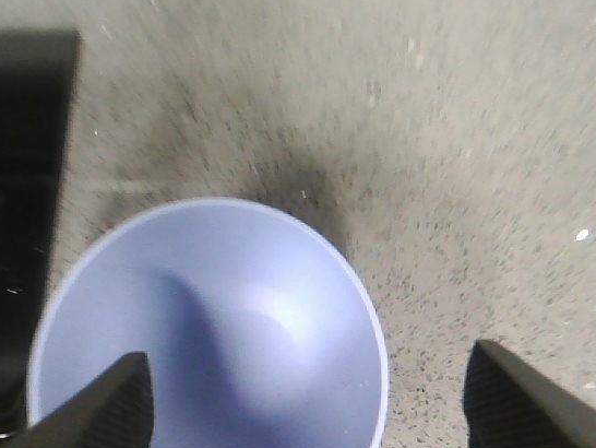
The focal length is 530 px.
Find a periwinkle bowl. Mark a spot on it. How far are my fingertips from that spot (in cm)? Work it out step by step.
Where the fingertips would meet: pixel (315, 385), depth ≈ 11.7 cm
Periwinkle bowl: pixel (210, 349), depth ≈ 28.1 cm
Forward = object depth - fingertip depth = 28.1 - 11.7 = 16.4 cm
Right of the fingertips ≈ -5.4 cm
Down from the fingertips ≈ 2.5 cm
Total distance = √(forward² + right² + down²) = √(16.4² + (-5.4)² + 2.5²) = 17.4 cm
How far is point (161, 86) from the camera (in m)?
0.329
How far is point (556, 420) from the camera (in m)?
0.081
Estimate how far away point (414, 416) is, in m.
0.275
